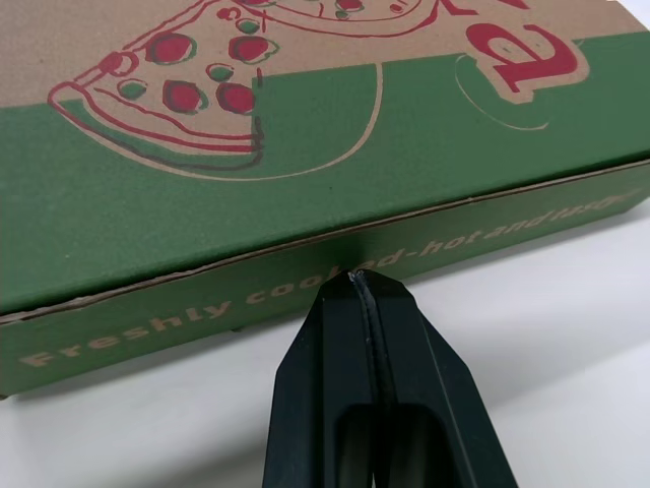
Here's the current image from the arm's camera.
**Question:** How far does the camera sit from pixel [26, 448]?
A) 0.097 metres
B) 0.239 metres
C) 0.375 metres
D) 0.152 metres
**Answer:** A

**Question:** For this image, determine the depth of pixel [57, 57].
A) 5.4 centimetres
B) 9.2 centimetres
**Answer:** B

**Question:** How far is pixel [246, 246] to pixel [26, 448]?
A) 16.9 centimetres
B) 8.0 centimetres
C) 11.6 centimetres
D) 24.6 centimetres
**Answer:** B

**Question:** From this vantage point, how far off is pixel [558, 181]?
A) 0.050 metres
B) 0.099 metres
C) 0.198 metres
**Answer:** B

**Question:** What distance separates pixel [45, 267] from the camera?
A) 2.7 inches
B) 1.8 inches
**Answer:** A

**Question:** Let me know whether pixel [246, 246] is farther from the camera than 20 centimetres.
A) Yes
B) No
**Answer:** B

